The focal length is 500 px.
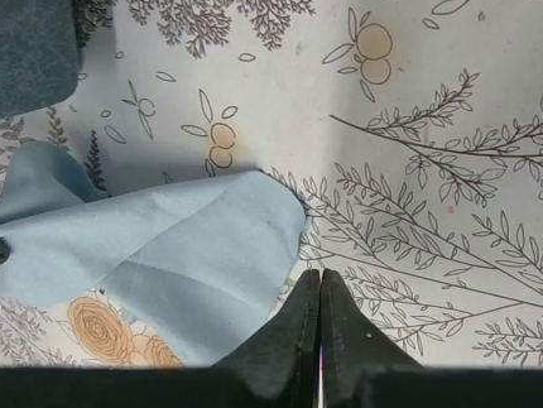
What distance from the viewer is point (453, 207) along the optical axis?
143mm

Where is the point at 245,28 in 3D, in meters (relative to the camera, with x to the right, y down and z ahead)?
(-0.008, -0.053, 0.153)

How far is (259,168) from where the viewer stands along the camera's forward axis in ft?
0.559

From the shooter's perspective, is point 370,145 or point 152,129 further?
point 152,129

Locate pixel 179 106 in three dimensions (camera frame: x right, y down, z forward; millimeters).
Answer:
(-31, -33, 176)

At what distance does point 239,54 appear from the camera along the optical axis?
157mm

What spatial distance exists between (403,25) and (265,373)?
10.0 centimetres

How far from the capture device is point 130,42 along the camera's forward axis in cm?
17.4

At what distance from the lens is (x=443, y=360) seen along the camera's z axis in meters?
0.166

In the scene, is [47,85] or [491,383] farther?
[47,85]

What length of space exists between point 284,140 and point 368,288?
2.29 inches

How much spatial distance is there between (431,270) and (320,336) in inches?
2.82

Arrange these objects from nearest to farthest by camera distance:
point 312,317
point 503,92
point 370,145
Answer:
point 312,317
point 503,92
point 370,145

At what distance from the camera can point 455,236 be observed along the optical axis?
147 mm

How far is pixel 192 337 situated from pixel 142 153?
75 millimetres

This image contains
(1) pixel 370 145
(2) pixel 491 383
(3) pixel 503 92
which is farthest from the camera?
(1) pixel 370 145

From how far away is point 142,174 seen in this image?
0.196 metres

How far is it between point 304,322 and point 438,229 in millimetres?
69

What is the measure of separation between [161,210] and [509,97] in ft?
0.386

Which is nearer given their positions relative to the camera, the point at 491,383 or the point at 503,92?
the point at 491,383

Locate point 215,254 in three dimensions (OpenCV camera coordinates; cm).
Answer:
(-2.1, 1.9, 18.7)

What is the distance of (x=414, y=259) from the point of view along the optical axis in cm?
15.6

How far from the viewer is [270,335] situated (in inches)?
3.67
